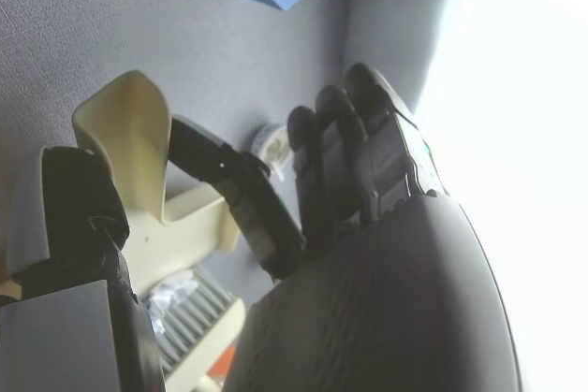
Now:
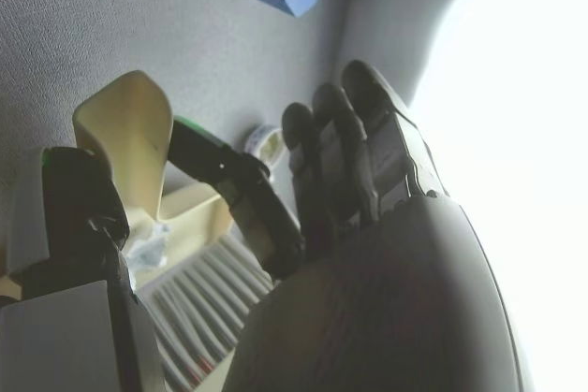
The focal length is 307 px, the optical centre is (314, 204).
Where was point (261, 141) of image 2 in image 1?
[267, 141]
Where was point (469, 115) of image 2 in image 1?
[486, 99]
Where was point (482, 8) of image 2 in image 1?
out of view
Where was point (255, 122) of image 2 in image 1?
[259, 121]
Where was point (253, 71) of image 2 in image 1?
[252, 71]
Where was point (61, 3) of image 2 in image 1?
[46, 19]
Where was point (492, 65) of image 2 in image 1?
[506, 43]
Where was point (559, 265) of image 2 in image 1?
out of view
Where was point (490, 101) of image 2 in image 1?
[507, 82]
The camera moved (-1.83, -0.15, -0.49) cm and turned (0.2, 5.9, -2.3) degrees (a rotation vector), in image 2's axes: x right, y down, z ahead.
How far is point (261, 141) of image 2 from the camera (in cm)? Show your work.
Match in image 1: (267, 141)
Lens distortion: small
Corrected for the turn = (267, 141) rotated by (-0.2, -5.9, 2.3) degrees = (237, 138)
Parallax in x = 237 − 261 = -24 px
Pixels from centre = 237 − 314 = -77 px
Depth = (focal length × move right − pixels from centre × move ahead) ÷ parallax = (307 × (-1.83) − (-77) × (-0.49)) ÷ (-24) = (-561.81 − 37.73) ÷ (-24) = -599.54 ÷ (-24) = 25.0 cm
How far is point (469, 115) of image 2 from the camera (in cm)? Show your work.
Match in image 1: (486, 99)
Lens distortion: small
Corrected for the turn = (486, 99) rotated by (-0.2, -5.9, 2.3) degrees = (450, 111)
Parallax in x = 450 − 469 = -19 px
Pixels from centre = 450 − 314 = 136 px
Depth = (focal length × move right − pixels from centre × move ahead) ÷ parallax = (307 × (-1.83) − 136 × (-0.49)) ÷ (-19) = (-561.81 − (-66.64)) ÷ (-19) = -495.17 ÷ (-19) = 26.1 cm
